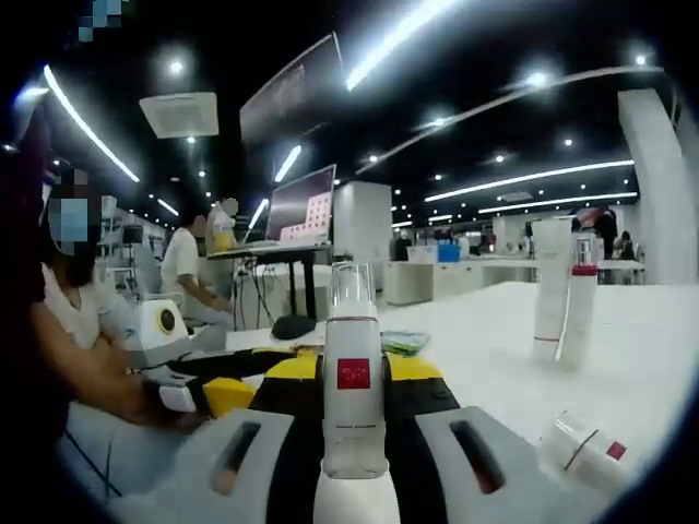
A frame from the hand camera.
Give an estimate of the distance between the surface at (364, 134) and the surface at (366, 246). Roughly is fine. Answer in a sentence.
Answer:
The distance separating the surface at (364, 134) and the surface at (366, 246) is roughly 2.2 m.
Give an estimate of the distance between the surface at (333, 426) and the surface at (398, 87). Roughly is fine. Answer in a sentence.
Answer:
The distance separating the surface at (333, 426) and the surface at (398, 87) is roughly 2.9 m.
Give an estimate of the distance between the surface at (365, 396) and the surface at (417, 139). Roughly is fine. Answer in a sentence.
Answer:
The distance separating the surface at (365, 396) and the surface at (417, 139) is roughly 3.7 m.
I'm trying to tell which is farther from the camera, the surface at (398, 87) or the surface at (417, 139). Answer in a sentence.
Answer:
Given the surface at (398, 87) and the surface at (417, 139), the farther one from the lens is the surface at (417, 139).
